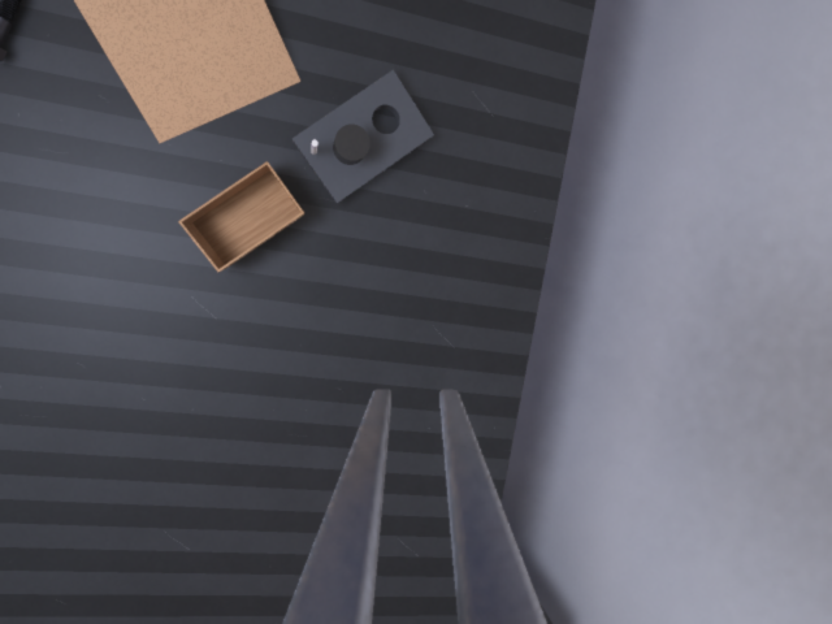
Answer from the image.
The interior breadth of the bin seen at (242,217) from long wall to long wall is 2 inches.
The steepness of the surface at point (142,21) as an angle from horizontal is 13°.
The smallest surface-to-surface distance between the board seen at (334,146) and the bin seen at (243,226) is 1 inch.
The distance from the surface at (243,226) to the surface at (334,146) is 4 inches.
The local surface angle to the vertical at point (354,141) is 90°.
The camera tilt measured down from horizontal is 75°.
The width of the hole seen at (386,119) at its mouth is 1 inch.
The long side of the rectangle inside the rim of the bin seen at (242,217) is 3 inches.
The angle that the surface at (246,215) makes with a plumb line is 90°.
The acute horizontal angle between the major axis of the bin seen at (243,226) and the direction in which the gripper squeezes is 35°.
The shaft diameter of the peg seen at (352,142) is 1 inch.
